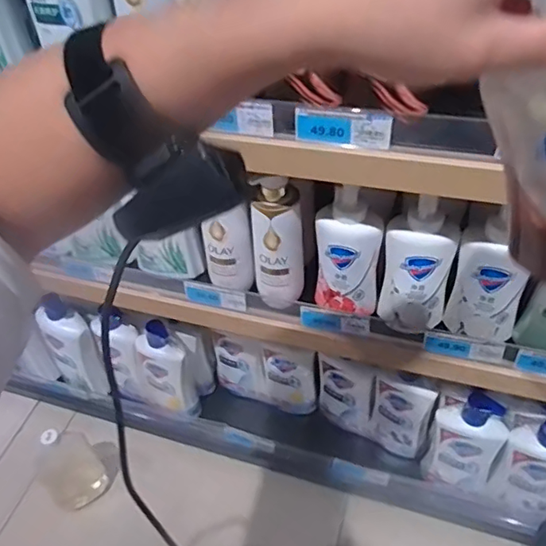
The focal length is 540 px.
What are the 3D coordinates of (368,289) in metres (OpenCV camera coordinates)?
(0.133, 0.023, 0.763)

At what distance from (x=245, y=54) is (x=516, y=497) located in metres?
0.914

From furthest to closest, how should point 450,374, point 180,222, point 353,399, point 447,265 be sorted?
point 353,399 → point 450,374 → point 447,265 → point 180,222

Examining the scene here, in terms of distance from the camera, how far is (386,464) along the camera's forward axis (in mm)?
1047

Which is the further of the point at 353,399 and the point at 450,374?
the point at 353,399

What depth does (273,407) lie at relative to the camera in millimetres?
1162

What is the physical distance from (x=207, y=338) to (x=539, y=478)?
2.020 ft

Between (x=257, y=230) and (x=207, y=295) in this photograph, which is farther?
(x=207, y=295)

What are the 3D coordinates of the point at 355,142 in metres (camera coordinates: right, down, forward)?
(0.084, -0.133, 0.556)

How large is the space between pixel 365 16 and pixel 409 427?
34.02 inches

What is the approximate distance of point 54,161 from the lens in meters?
0.269

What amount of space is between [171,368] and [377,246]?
1.583 ft

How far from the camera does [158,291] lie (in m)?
0.912

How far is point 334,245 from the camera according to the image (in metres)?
0.723

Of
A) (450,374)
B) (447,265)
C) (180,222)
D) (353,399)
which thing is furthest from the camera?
(353,399)

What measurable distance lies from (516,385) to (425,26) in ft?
2.144

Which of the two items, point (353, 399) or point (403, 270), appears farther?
point (353, 399)

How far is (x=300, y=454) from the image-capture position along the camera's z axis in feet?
3.461

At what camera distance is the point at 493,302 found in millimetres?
696

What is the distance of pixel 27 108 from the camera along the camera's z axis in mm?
252

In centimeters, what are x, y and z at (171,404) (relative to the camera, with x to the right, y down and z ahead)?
(-20.7, 26.7, 110.3)

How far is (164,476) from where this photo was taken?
44.92 inches

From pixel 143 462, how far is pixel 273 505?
0.973 ft
